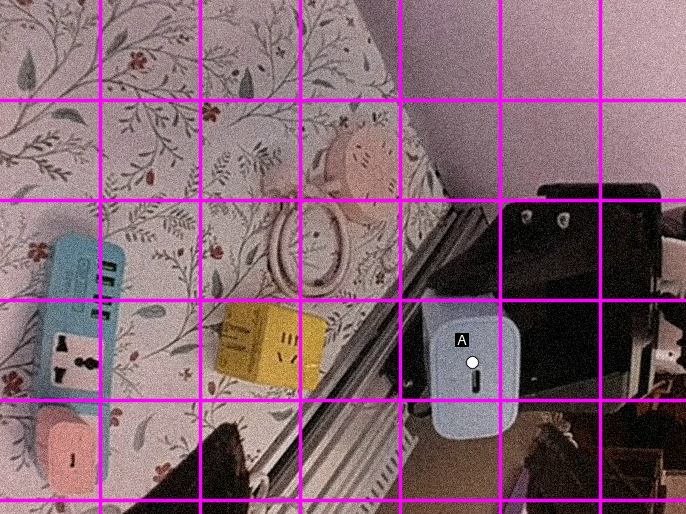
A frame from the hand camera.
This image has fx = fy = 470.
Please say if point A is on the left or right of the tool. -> right
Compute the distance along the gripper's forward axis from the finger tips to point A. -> 1.6 in
